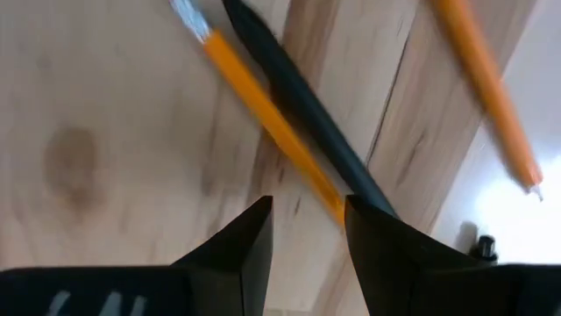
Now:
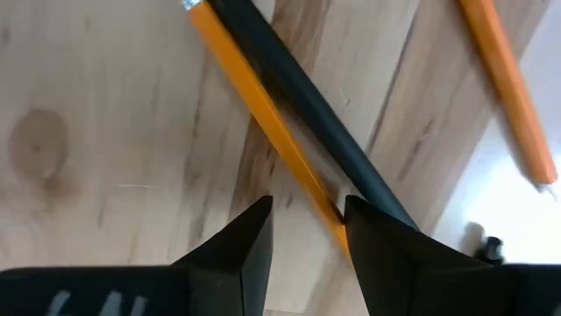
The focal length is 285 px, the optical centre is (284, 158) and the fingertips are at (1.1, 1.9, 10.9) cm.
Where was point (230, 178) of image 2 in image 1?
[244, 184]
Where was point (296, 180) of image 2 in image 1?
[304, 187]
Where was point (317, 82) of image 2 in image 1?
[323, 96]
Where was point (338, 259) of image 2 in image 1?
[344, 259]
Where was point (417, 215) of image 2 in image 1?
[415, 215]
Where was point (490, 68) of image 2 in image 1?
[476, 82]
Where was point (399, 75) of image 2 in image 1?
[395, 90]
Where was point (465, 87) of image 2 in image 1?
[455, 98]
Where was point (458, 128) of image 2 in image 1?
[450, 136]
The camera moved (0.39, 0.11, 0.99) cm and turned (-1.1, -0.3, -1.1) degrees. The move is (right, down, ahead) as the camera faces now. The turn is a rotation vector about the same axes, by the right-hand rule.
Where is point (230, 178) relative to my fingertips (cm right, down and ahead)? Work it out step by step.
Same point in image 1: (244, 184)
Lens distortion: small
Without the rotation = (244, 184) rotated by (1.1, 0.3, 1.1) degrees = (245, 178)
Shift in x = 245 - 230 = 15 px
Pixels from centre = 245 - 284 = -39 px
Depth = (focal length * move right - pixels from centre * move ahead) / shift = (285 * 0.39 - (-39) * 0.99) / 15 = (111.15 - (-38.61)) / 15 = 149.76 / 15 = 10.0 cm
Right of the camera = (x - centre x) * depth / focal length = (230 - 284) * 10.0 / 285 = -1.9 cm
Down from the camera = (y - centre y) * depth / focal length = (178 - 158) * 10.0 / 285 = 0.7 cm
From the fingertips = (right, down, depth) - fingertips = (-1.9, 0.7, 10.0) - (1.1, 1.9, 10.9) = (-3.0, -1.2, -0.9) cm
Between the fingers? maybe
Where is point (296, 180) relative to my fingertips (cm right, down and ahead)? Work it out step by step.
Same point in image 1: (304, 187)
Lens distortion: small
Without the rotation = (304, 187) rotated by (1.1, 0.3, 1.1) degrees = (305, 182)
Shift in x = 305 - 296 = 9 px, too small to triangulate
Depth by eye ~ 10.7 cm
Right of the camera = (x - centre x) * depth / focal length = (296 - 284) * 10.7 / 285 = 0.5 cm
Down from the camera = (y - centre y) * depth / focal length = (180 - 158) * 10.7 / 285 = 0.8 cm
From the fingertips = (right, down, depth) - fingertips = (0.5, 0.8, 10.7) - (1.1, 1.9, 10.9) = (-0.6, -1.1, -0.2) cm
Between the fingers? maybe
